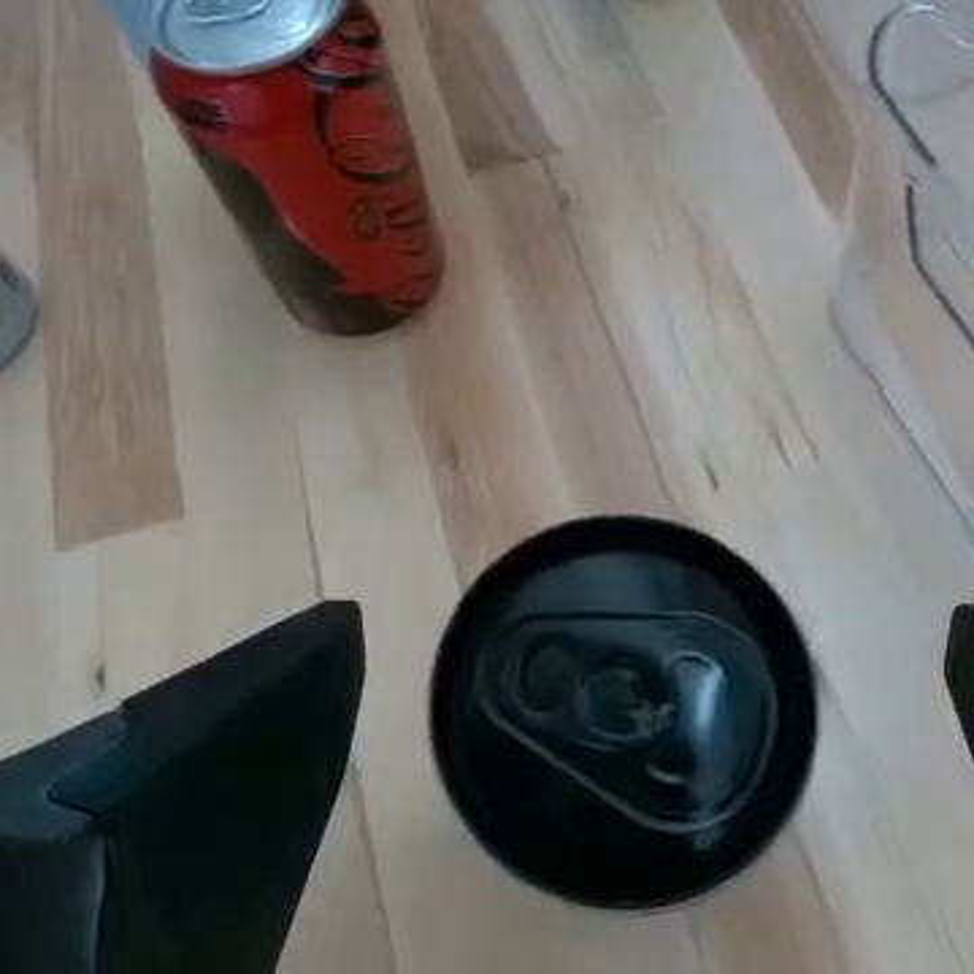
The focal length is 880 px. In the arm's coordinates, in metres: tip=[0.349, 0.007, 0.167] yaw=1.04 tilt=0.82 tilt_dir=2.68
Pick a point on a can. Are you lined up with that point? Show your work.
Can: pixel (271, 66)
Going straight down, the gripper lands at: (663, 676)
Gap right in the image ≈ -0.094 m
Gap up in the image ≈ 0.168 m
Image right, in the arm's axes = (cos(yaw), sin(yaw)) = (cos(1.04), sin(1.04)) = (0.506, 0.862)
Image up, in the arm's axes = (-sin(yaw), cos(yaw)) = (-0.862, 0.506)
Move = gap right × image right + gap up × image up = -0.094 × (0.506, 0.862) + 0.168 × (-0.862, 0.506) = (-0.192, 0.004) m
Target = tip + move = (0.349, 0.007) + (-0.192, 0.004) = (0.157, 0.011) m
Distance to move = √((-0.192)² + 0.004²) = 0.192 m
Lined up (within 0.02 m)? 0.192 ≥ 0.02, so no
